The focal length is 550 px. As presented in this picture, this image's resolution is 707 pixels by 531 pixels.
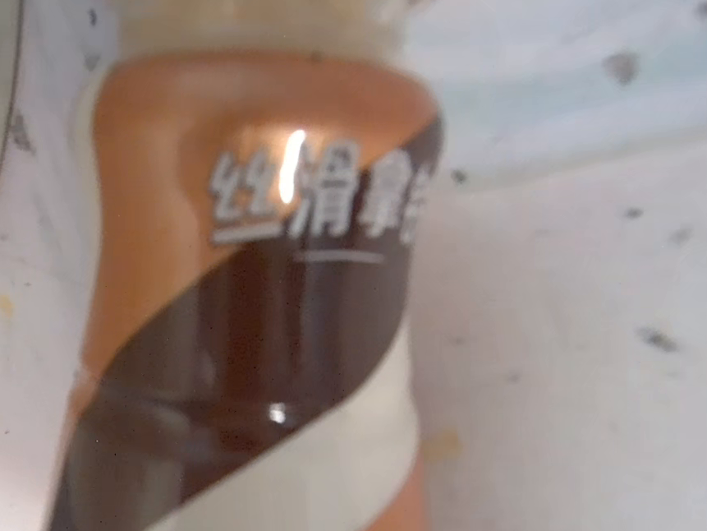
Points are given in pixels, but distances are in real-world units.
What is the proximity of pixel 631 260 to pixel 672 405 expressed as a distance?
18mm

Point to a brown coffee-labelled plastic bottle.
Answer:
(246, 363)

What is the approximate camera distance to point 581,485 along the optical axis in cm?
8.3

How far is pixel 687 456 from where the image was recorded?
0.260 ft

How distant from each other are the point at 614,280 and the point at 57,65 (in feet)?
0.293

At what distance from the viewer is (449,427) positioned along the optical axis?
0.281 ft

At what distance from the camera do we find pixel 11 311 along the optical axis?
0.104 metres

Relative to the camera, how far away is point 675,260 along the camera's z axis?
7.7cm

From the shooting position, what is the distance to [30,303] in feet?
0.336

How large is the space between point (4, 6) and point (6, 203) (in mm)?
32

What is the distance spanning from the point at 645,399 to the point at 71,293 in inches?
3.68

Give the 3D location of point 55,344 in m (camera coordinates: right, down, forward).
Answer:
(-0.062, 0.015, 0.103)

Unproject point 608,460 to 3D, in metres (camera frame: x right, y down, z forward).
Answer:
(0.033, 0.025, 0.081)

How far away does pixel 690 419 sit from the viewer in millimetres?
79

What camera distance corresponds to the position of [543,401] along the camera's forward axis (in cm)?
8.2
